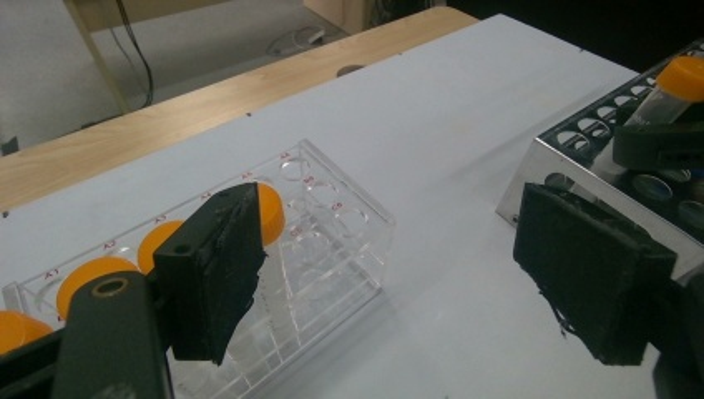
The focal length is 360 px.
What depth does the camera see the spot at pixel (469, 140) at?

332 millimeters.

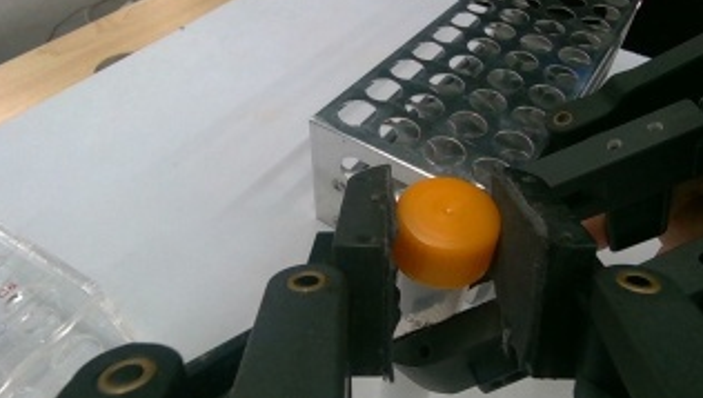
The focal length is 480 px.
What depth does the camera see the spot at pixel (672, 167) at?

114 millimeters.

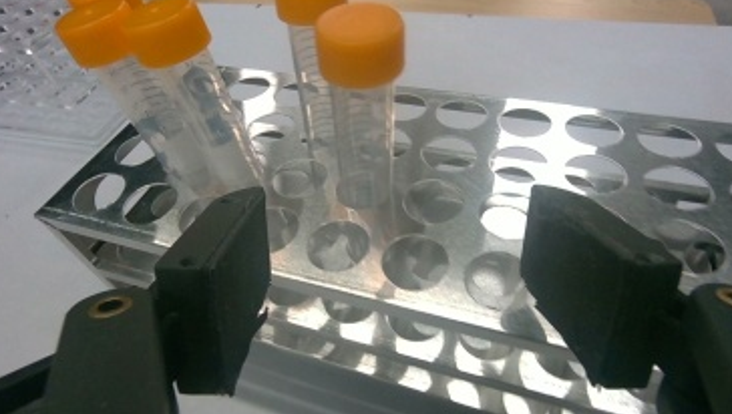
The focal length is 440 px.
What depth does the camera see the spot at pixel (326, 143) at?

160 millimeters.

